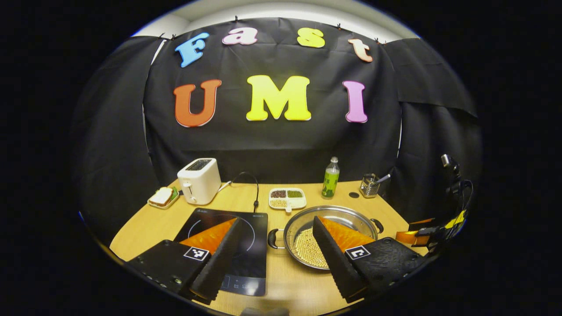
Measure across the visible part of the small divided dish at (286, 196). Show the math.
Real size: about 14.7 cm
Edges: (268, 198), (305, 198)
Size in the image = 305 - 268 = 37 px
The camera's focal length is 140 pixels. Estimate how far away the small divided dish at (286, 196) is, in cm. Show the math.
Depth = focal length * real size / size in the image = 140 * 14.7 / 37 = 55.6 cm
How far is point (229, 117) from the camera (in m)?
0.658
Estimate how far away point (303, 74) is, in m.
0.620
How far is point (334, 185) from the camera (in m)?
0.514
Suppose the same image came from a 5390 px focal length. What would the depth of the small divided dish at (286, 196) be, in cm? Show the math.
Depth = focal length * real size / size in the image = 5390 * 14.7 / 37 = 2141.4 cm
